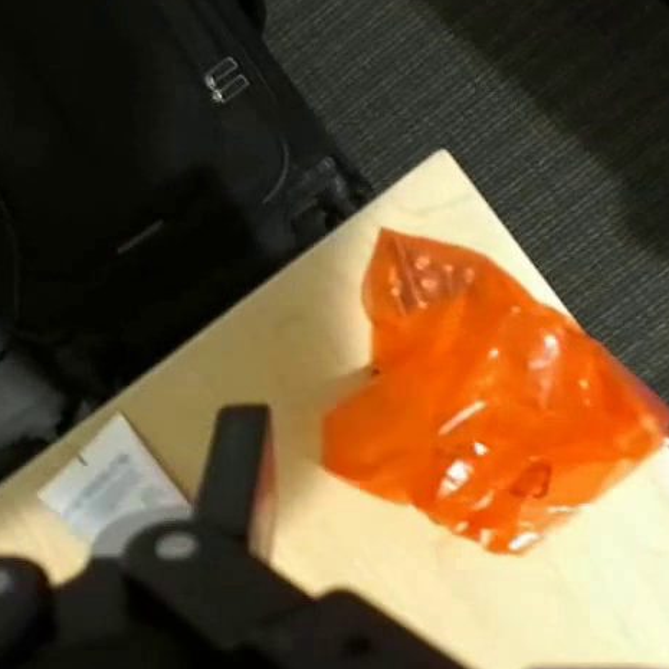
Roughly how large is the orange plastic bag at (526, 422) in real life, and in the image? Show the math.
True size ≈ 11.8 cm
Opposite edges: (369, 347), (627, 471)
Apparent size = √((627 − 369)² + (471 − 347)²) = 286 px
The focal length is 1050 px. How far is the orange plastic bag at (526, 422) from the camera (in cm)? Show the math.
Distance = focal length × true size ÷ apparent size = 1050 × 11.8 ÷ 286 = 43.3 cm
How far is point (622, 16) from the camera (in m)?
1.176
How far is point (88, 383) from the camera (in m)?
1.079
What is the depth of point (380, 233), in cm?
45.0
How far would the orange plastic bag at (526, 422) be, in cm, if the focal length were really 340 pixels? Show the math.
Distance = focal length × true size ÷ apparent size = 340 × 11.8 ÷ 286 = 14.0 cm
